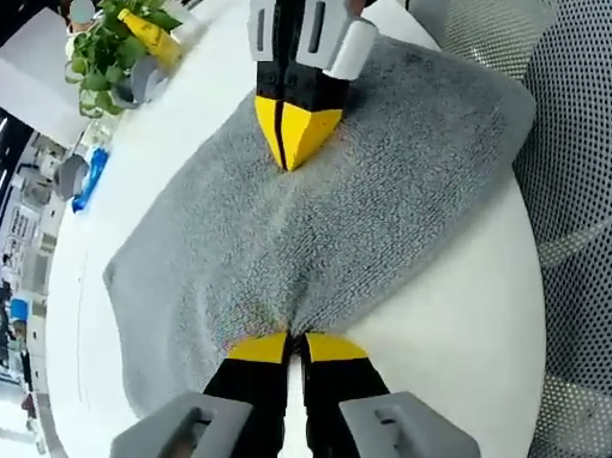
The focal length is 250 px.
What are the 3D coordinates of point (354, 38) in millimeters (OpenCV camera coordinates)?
(21, -80, 84)

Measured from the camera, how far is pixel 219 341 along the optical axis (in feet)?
0.44

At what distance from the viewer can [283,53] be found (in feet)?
0.38

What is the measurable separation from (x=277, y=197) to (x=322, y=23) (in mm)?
101

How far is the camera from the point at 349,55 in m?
0.09

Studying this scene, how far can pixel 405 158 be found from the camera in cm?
12.1

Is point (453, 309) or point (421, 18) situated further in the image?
point (421, 18)

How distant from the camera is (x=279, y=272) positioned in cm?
13.1

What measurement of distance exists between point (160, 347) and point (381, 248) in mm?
181

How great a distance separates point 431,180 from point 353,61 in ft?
0.22

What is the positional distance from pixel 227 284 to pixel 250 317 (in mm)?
26

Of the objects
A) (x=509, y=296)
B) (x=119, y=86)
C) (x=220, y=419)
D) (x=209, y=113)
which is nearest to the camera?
(x=220, y=419)

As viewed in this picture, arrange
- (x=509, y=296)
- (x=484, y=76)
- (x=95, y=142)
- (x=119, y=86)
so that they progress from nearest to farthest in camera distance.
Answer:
(x=509, y=296), (x=484, y=76), (x=119, y=86), (x=95, y=142)

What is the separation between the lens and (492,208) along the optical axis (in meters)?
0.10

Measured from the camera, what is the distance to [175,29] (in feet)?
1.49

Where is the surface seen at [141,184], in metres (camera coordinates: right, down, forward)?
(-0.221, -0.058, 0.284)

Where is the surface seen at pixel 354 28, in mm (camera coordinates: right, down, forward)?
(21, -83, 80)

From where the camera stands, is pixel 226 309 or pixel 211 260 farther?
pixel 211 260

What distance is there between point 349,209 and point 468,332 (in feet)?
0.28

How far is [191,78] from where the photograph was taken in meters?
0.34

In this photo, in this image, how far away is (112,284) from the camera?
8.98 inches

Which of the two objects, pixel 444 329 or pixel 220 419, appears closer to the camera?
pixel 220 419

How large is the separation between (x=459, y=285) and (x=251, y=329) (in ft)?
0.35
